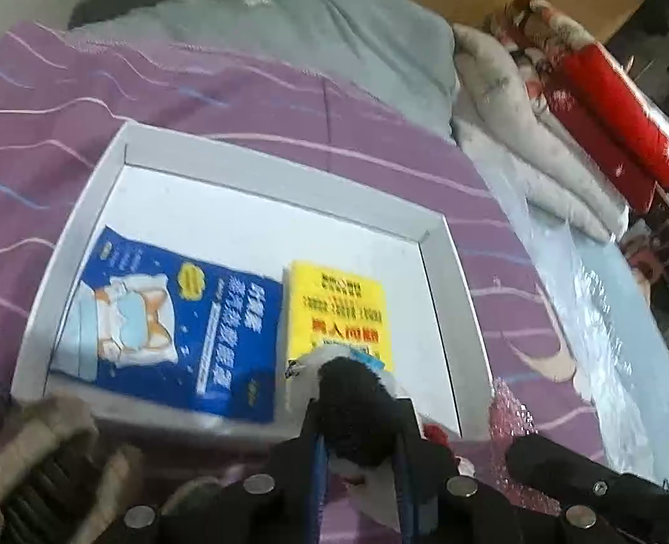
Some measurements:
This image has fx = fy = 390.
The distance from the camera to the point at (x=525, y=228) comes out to 46.2 cm.
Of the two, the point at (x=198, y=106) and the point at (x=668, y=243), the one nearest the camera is the point at (x=198, y=106).
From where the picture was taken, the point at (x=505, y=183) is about 50.8 cm away.
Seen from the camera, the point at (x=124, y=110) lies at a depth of 24.7 cm.
